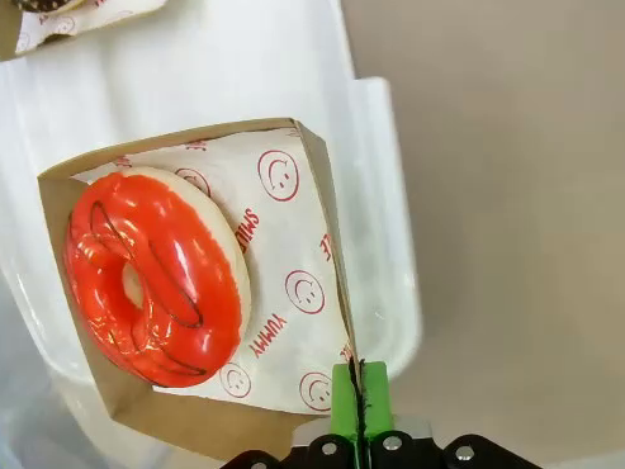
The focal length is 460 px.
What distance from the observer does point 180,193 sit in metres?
0.15

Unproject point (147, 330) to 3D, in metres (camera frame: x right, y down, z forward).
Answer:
(-0.061, 0.035, 0.161)

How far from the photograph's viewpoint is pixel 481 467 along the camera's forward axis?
88 millimetres

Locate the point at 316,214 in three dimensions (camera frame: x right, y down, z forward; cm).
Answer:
(0.1, -0.6, 15.1)

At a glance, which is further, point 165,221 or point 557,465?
point 557,465

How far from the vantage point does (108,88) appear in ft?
0.83

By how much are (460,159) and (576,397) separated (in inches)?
7.84

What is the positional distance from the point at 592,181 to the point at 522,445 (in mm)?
210

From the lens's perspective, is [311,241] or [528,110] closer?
[311,241]

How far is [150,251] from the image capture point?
149mm

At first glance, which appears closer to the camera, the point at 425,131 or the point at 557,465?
the point at 425,131

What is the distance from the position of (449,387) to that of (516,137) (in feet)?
0.57

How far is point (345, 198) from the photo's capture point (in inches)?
9.85

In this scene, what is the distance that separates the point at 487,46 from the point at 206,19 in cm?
15.1

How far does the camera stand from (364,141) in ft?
0.73

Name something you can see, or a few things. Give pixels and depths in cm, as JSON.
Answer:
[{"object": "white tray", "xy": [233, 64], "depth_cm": 23.6}, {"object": "cardboard tray", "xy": [188, 422], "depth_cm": 19.9}, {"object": "red donut", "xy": [157, 276], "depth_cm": 15.1}]

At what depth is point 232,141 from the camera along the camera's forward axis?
153 millimetres

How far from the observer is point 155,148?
6.42 inches
